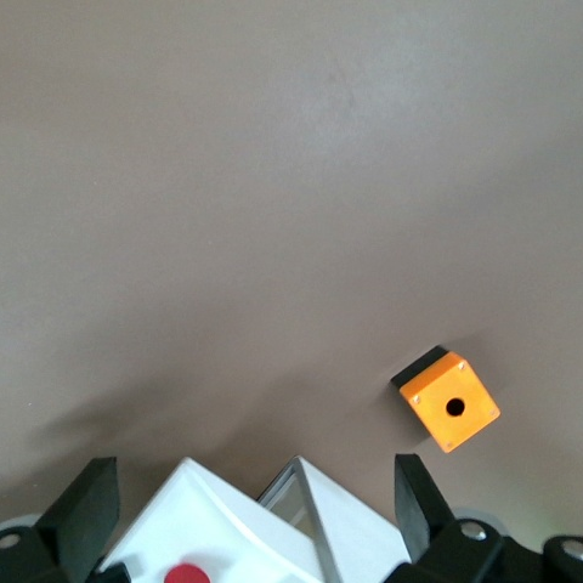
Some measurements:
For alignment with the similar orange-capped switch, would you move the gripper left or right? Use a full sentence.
With respect to the fingers, the similar orange-capped switch is located on the right.
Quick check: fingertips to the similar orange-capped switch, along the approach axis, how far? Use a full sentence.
Only counting the approach direction, the similar orange-capped switch is forward of the fingertip plane by 0.313 metres.
